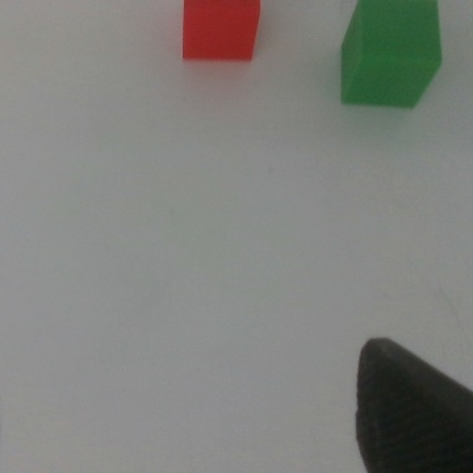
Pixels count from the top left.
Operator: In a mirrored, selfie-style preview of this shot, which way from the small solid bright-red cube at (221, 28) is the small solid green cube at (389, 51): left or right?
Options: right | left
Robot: left
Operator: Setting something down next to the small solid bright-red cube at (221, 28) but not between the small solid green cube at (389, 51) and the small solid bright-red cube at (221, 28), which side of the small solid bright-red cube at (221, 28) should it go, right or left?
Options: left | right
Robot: left
